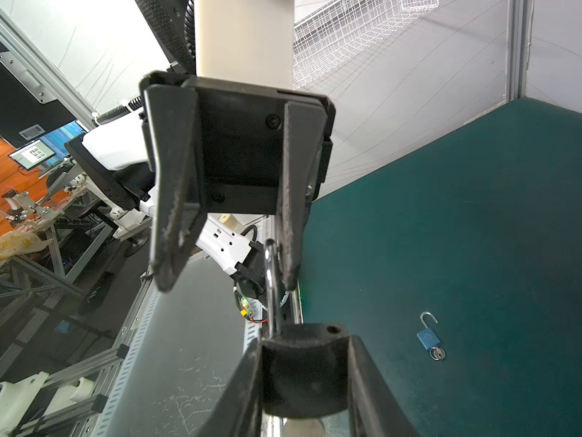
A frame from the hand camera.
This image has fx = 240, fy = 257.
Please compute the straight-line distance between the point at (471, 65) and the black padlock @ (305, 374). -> ~32.1in
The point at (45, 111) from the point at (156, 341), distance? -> ~24.5in
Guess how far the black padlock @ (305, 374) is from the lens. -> ~3.5in
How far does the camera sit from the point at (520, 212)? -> ~16.7in
